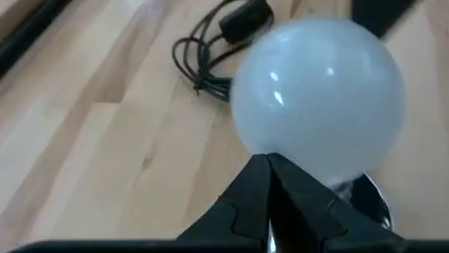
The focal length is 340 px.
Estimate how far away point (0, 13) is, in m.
0.431
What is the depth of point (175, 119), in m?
0.286
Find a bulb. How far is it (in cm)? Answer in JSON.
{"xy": [317, 92], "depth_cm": 10.9}
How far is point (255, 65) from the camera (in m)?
0.119
